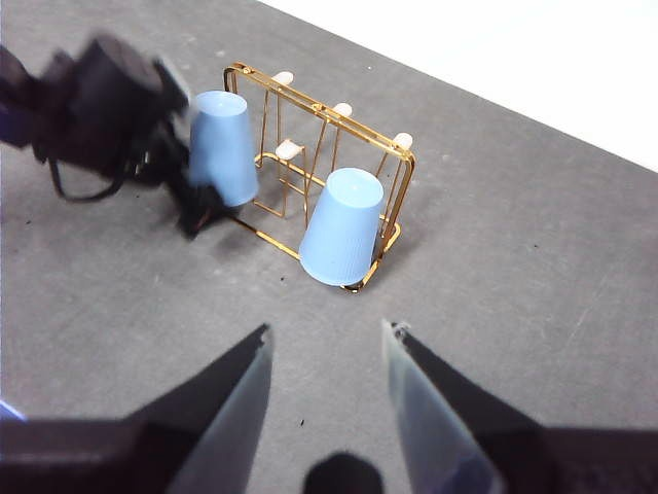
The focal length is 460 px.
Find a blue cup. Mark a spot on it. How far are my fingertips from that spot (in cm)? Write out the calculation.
Where the fingertips would meet: pixel (336, 335), depth ≈ 13.4 cm
Blue cup: pixel (336, 246), depth ≈ 45.9 cm
Forward = object depth - fingertip depth = 45.9 - 13.4 = 32.5 cm
Right of the fingertips ≈ 0.0 cm
Down from the fingertips ≈ -2.5 cm
Distance = √(forward² + right² + down²) = √(32.5² + 0.0² + (-2.5)²) = 32.6 cm
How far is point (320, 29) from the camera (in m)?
0.875
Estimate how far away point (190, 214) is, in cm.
51.5
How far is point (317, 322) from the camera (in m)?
0.514
